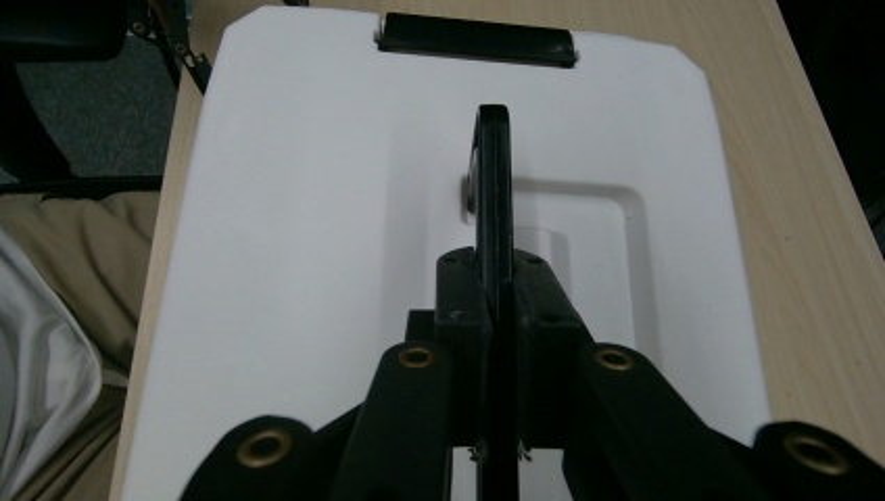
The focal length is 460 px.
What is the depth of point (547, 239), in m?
0.13
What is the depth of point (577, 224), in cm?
13.7
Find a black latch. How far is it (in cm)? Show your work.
Pixel: (474, 40)
Edge pixels: (381, 31), (574, 49)
Span in the image = √((574 − 381)² + (49 − 31)²) = 194 px
Real span ≈ 6.4 cm
Depth = focal length × real span ÷ span in the image = 460 × 6.4 ÷ 194 = 15.2 cm
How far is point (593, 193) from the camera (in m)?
0.14
